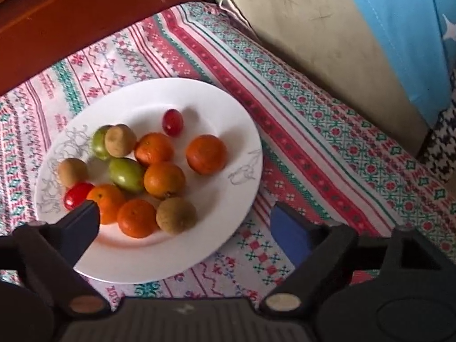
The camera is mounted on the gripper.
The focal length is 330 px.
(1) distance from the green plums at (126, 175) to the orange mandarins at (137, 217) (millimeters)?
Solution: roughly 39mm
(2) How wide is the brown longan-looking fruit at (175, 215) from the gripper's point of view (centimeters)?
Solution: Looks like 2.8cm.
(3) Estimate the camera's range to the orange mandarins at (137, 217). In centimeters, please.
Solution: Approximately 23.3cm.
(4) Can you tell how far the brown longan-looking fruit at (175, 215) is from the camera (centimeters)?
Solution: Roughly 22.7cm from the viewpoint.
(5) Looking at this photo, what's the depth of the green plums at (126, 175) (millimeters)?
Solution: Somewhere near 258mm.
